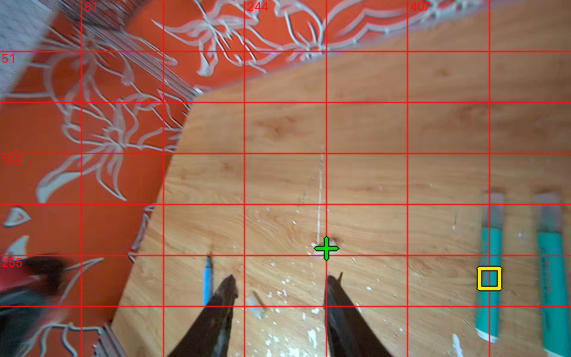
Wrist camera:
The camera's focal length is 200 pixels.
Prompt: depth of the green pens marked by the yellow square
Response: about 19.7 cm

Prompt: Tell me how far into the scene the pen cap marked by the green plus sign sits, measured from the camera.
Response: about 29.6 cm

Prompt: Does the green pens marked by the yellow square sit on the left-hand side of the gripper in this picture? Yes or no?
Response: no

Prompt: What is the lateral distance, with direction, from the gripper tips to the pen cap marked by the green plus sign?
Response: 7.3 cm to the right

